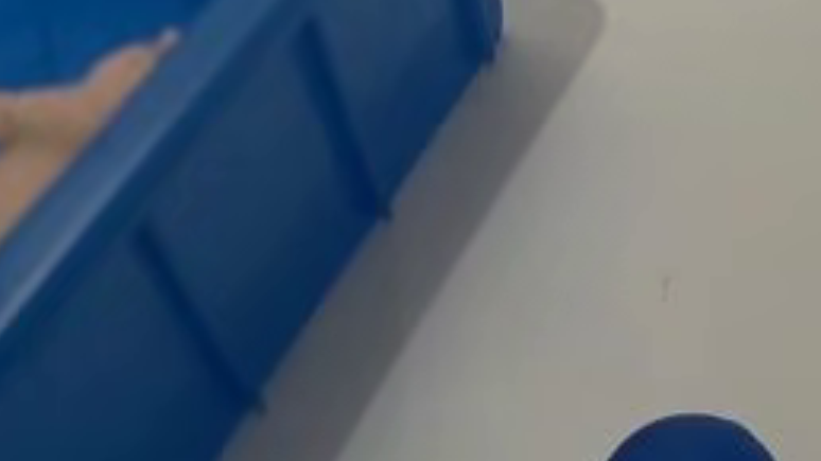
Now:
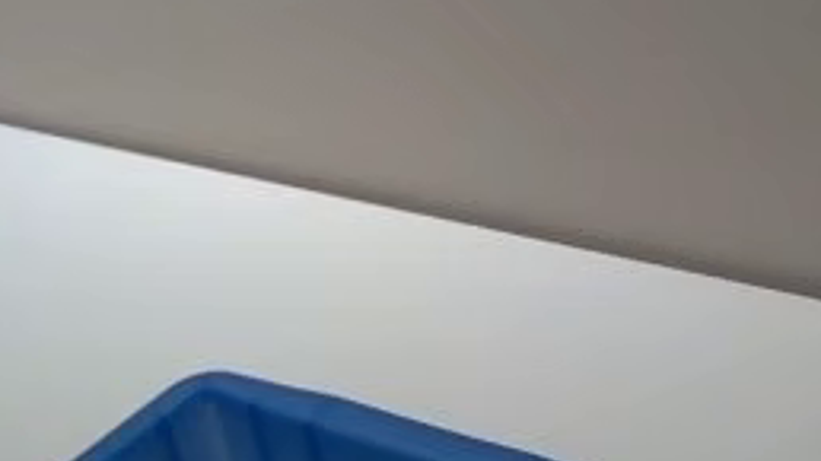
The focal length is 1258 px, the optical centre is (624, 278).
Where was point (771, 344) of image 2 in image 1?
out of view
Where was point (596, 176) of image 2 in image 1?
out of view
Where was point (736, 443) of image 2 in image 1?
out of view
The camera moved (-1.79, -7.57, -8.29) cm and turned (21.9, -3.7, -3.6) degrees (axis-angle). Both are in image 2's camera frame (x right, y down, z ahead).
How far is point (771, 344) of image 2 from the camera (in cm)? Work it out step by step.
Same point in image 1: out of view, so can't triangulate
Depth by eye ~ 52.8 cm
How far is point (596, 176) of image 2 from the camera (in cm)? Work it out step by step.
Same point in image 1: out of view, so can't triangulate
Depth by eye ~ 59.7 cm
